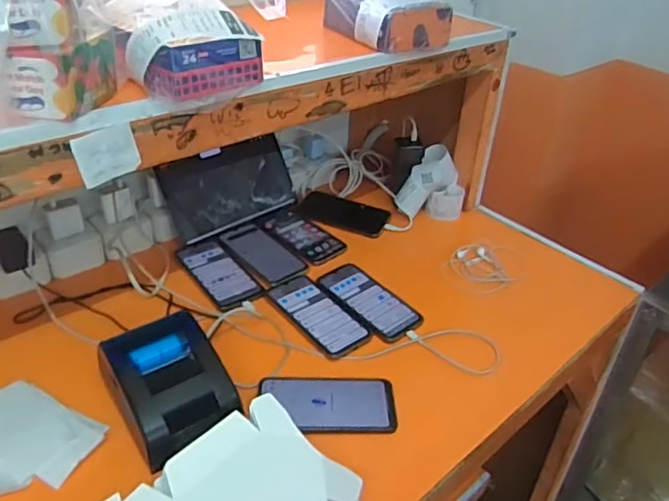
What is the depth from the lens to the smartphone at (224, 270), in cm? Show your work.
Edges: (189, 244), (243, 303)
Actual size parallel to the image plane: about 12.6 cm
Size in pixels = sqrt((243 - 189)^2 + (303 - 244)^2) = 80 px
Focal length: about 580 px
Depth = focal length * actual size / size in pixels = 580 * 12.6 / 80 = 91.3 cm
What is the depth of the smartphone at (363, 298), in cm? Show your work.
Edges: (329, 271), (407, 334)
Actual size parallel to the image plane: about 15.4 cm
Size in pixels = sqrt((407 - 329)^2 + (334 - 271)^2) = 100 px
Depth = focal length * actual size / size in pixels = 580 * 15.4 / 100 = 89.3 cm
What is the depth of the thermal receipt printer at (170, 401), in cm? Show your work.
Edges: (138, 327), (197, 438)
Actual size parallel to the image plane: about 14.5 cm
Size in pixels = sqrt((197 - 138)^2 + (438 - 327)^2) = 126 px
Depth = focal length * actual size / size in pixels = 580 * 14.5 / 126 = 66.7 cm
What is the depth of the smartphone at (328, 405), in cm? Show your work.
Edges: (259, 393), (394, 395)
Actual size parallel to the image plane: about 16.9 cm
Size in pixels = sqrt((394 - 259)^2 + (395 - 393)^2) = 135 px
Depth = focal length * actual size / size in pixels = 580 * 16.9 / 135 = 72.6 cm
